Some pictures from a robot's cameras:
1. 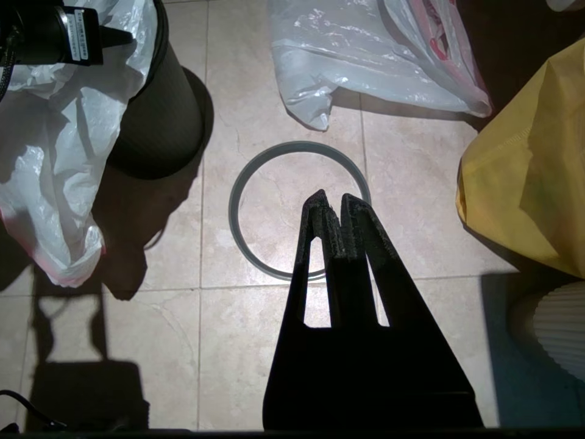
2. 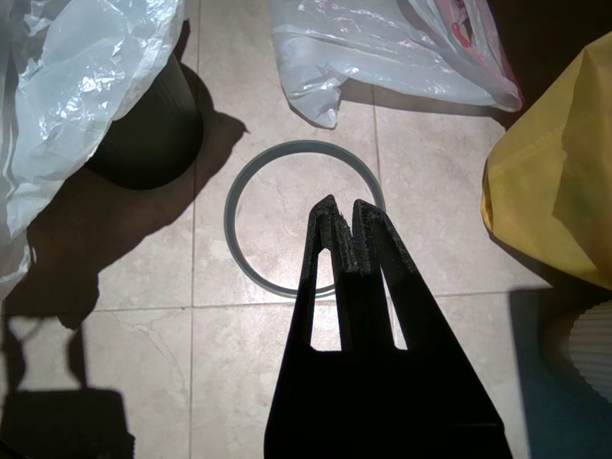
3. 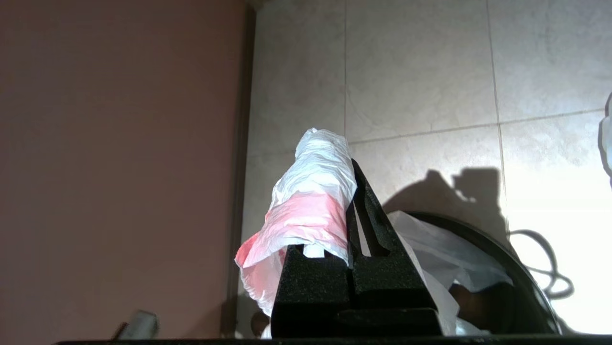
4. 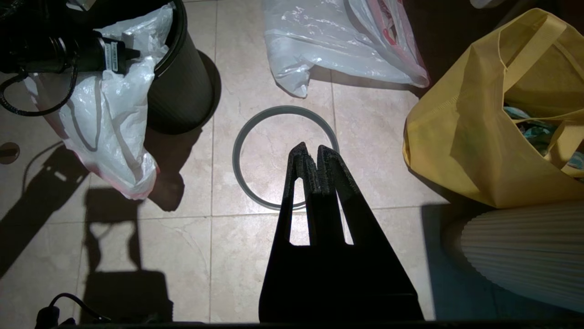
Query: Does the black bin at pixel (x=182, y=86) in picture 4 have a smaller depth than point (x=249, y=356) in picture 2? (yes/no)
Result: yes
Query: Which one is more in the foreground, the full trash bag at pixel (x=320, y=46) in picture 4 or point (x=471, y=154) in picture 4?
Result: point (x=471, y=154) in picture 4
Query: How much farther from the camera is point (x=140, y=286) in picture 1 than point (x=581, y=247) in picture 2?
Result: 14.5 centimeters
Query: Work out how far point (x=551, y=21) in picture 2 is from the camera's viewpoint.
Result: approx. 73.4 centimeters
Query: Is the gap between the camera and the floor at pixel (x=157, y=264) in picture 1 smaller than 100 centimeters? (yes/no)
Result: yes
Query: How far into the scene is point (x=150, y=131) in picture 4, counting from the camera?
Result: approx. 71.8 centimeters
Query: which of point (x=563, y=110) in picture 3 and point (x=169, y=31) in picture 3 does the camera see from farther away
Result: point (x=169, y=31) in picture 3
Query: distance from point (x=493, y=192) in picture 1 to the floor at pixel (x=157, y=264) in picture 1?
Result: approx. 56.6 centimeters
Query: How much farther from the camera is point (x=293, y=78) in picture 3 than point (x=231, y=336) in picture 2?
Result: 11.5 centimeters
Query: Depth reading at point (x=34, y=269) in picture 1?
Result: approx. 70.8 centimeters
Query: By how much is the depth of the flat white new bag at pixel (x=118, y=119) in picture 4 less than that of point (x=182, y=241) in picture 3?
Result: 22.1 centimeters
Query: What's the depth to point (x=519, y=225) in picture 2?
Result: approx. 60.4 centimeters
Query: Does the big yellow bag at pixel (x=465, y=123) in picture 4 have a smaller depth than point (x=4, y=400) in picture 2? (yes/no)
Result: yes
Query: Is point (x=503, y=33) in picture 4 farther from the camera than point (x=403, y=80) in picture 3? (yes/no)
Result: no
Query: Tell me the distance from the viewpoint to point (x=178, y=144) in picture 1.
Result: approx. 65.7 centimeters
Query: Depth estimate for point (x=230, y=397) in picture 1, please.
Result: approx. 62.9 centimeters
